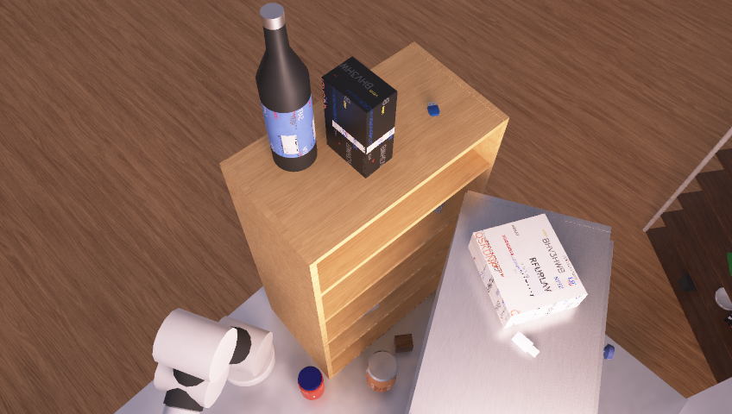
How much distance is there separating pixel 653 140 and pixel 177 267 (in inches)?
84.57

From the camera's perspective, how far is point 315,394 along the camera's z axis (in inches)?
54.39

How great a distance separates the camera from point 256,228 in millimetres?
1041

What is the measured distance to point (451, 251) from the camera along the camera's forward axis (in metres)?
1.055

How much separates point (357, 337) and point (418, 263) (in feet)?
0.754

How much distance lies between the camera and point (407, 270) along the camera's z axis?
130.7 centimetres

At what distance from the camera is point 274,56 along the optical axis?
2.534ft

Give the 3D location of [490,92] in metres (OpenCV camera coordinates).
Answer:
(0.597, -0.547, 2.778)

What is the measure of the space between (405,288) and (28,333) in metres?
1.554

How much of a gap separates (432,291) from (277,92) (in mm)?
904

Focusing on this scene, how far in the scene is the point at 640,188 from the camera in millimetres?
2504

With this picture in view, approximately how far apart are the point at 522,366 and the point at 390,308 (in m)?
0.492

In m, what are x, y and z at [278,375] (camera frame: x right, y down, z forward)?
(-0.220, 0.423, 1.457)

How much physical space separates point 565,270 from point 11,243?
2.231 m

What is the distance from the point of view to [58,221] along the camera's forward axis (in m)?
2.396

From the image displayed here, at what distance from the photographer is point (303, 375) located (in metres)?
1.360

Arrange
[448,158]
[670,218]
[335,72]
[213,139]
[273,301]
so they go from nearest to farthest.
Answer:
[335,72]
[448,158]
[273,301]
[670,218]
[213,139]

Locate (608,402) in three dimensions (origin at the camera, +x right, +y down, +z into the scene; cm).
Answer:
(59.6, 48.2, 143.1)

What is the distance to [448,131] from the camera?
1.012m

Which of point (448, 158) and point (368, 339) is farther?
point (368, 339)

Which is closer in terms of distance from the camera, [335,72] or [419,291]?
[335,72]

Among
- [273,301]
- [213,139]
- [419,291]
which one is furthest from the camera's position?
[213,139]

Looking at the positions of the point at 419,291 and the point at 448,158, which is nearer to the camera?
the point at 448,158
